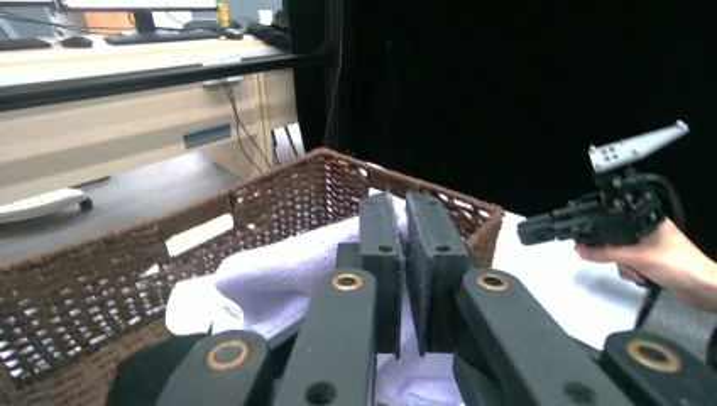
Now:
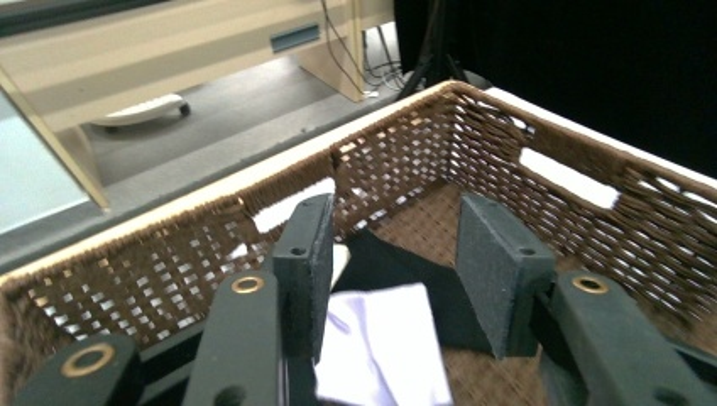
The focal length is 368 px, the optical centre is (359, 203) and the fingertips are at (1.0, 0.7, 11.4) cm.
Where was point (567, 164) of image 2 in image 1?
[393, 194]
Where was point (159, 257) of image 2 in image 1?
[84, 270]
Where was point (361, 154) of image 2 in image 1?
[253, 197]
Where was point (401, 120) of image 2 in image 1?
[283, 174]
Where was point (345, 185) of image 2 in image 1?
[241, 220]
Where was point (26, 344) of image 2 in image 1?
out of view
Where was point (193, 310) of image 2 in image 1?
[106, 323]
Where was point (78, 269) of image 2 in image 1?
[14, 272]
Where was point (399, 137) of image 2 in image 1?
[282, 186]
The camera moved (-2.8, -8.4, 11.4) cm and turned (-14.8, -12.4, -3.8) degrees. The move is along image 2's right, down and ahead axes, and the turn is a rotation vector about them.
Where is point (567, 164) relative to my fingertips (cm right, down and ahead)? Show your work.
Same point in image 1: (393, 194)
Lens distortion: small
Corrected for the turn = (393, 194) rotated by (14.8, 12.4, 3.8) degrees = (484, 98)
Shift in x = 484 - 567 = -83 px
Pixels from centre = 484 - 359 = 125 px
Depth = (focal length · move right - pixels from centre · move ahead) / shift = (368 · (-2.8) - 125 · 11.4) / (-83) = (-1030.4 - 1425) / (-83) = -2455.4 / (-83) = 29.6 cm
Right of the camera = (x - centre x) · depth / focal length = (567 - 359) · 29.6 / 368 = 16.7 cm
Down from the camera = (y - centre y) · depth / focal length = (164 - 203) · 29.6 / 368 = -3.1 cm
From the fingertips = (right, down, depth) - fingertips = (16.7, -3.1, 29.6) - (1.0, 0.7, 11.4) = (15.7, -3.8, 18.2) cm
Between the fingers? no
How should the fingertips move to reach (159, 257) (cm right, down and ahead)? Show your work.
Same point in image 1: (84, 270)
Lens distortion: small
Corrected for the turn = (84, 270) rotated by (14.8, 12.4, 3.8) degrees = (193, 158)
Shift in y = 158 - 257 = -99 px
Pixels from centre = 158 - 203 = -45 px
Depth = (focal length · move down - pixels from centre · move ahead) / shift = (368 · (-8.4) - (-45) · 11.4) / (-99) = (-3091.2 - (-513)) / (-99) = -2578.2 / (-99) = 26.0 cm
Right of the camera = (x - centre x) · depth / focal length = (159 - 359) · 26.0 / 368 = -14.1 cm
Down from the camera = (y - centre y) · depth / focal length = (257 - 203) · 26.0 / 368 = 3.8 cm
From the fingertips = (right, down, depth) - fingertips = (-14.1, 3.8, 26.0) - (1.0, 0.7, 11.4) = (-15.1, 3.1, 14.6) cm
Between the fingers? no
